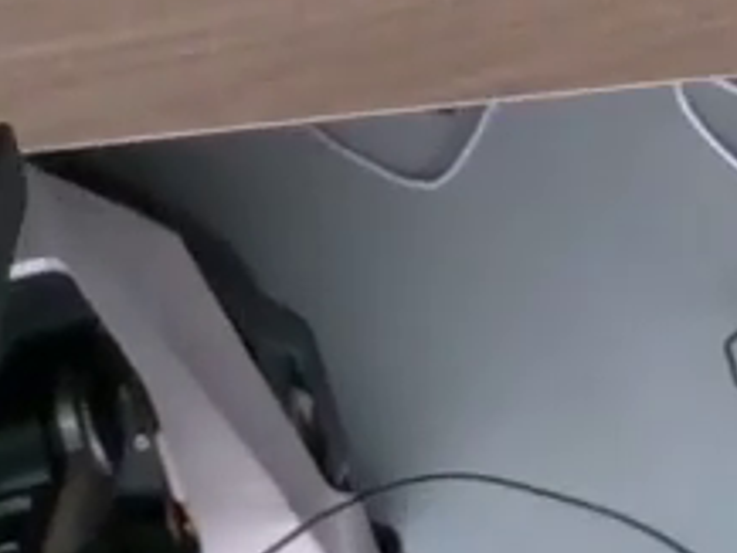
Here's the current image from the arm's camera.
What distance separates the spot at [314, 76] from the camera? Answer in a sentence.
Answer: Relative to the camera, the spot at [314, 76] sits at a depth of 32.9 centimetres.
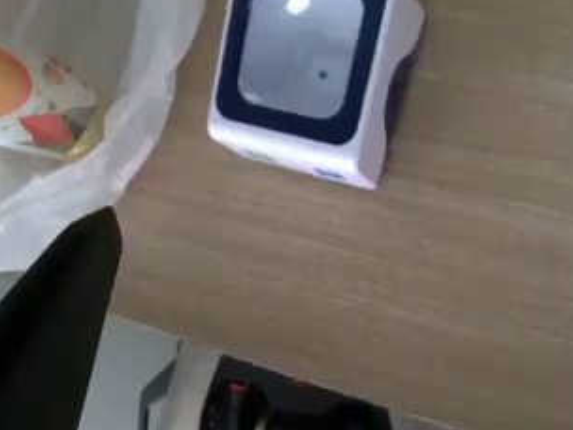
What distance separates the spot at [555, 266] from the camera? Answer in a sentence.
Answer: Relative to the camera, the spot at [555, 266] sits at a depth of 31.7 centimetres.
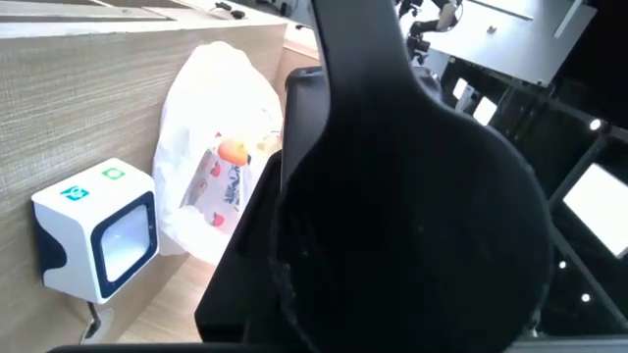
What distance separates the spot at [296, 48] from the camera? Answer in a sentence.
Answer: Relative to the camera, the spot at [296, 48] sits at a depth of 80.4 centimetres.
